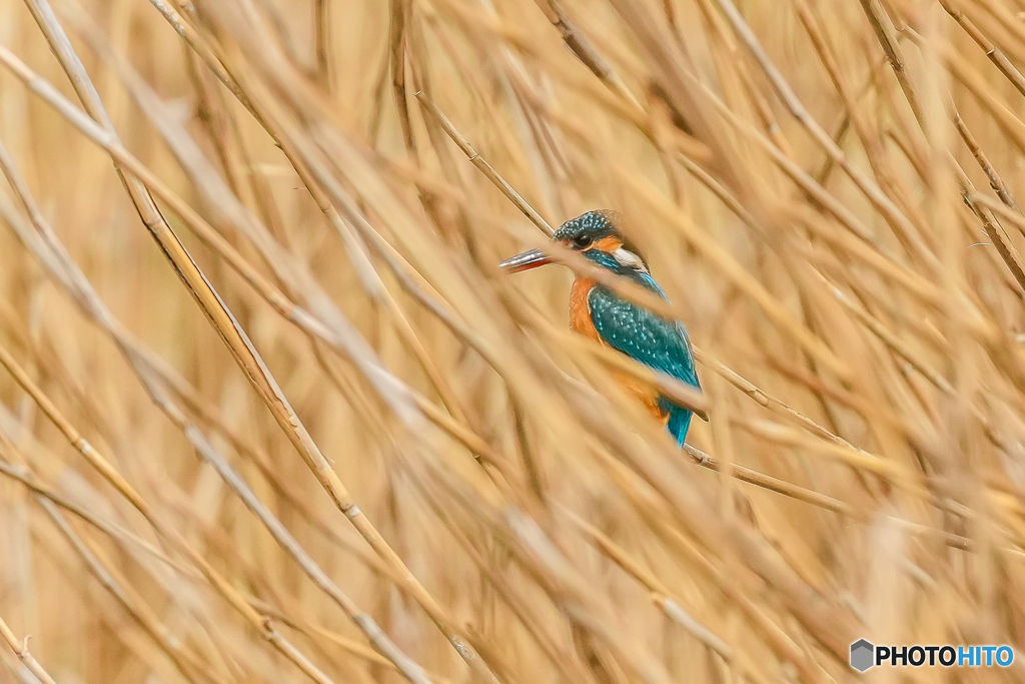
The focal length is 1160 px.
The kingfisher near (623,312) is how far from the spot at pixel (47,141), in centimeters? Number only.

47.2

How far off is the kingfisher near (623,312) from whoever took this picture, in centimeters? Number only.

62.6

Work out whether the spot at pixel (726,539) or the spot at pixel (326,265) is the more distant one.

spot at pixel (326,265)

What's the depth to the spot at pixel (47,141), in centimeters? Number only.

84.4

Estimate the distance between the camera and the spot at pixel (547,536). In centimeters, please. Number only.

40.5

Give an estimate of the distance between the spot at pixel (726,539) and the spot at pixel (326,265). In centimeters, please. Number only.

53.7

